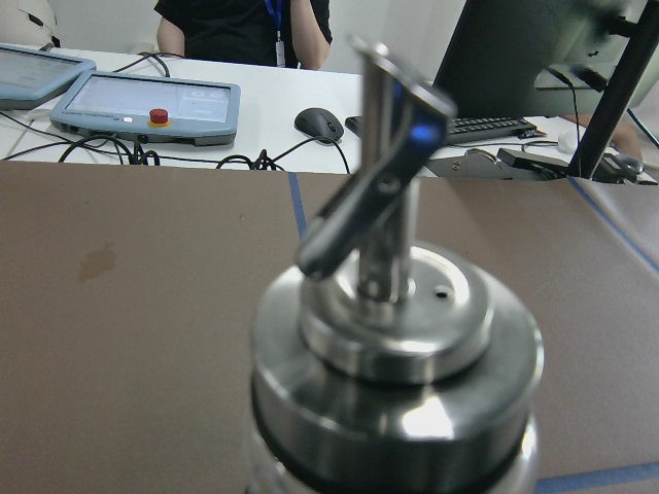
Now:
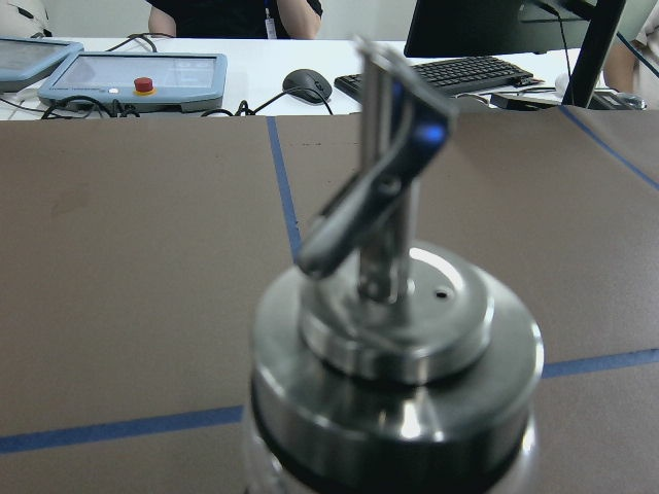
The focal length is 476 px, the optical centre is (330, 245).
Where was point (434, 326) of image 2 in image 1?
moved
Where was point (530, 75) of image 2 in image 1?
[534, 127]
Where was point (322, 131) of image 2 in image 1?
hidden
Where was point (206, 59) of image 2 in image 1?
[220, 88]
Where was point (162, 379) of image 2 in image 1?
[198, 480]
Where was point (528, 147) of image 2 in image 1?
[541, 223]
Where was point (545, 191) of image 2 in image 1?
[558, 275]
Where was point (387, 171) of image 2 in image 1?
moved
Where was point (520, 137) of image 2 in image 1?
[533, 210]
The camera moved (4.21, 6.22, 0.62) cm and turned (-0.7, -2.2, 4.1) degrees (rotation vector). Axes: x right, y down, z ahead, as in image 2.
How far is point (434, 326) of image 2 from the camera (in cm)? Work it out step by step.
In image 1: it moved, so can't triangulate
Depth by eye ≈ 14.5 cm
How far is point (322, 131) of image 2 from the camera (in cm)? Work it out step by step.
In image 1: hidden, so can't triangulate
Depth by eye ≈ 56.1 cm
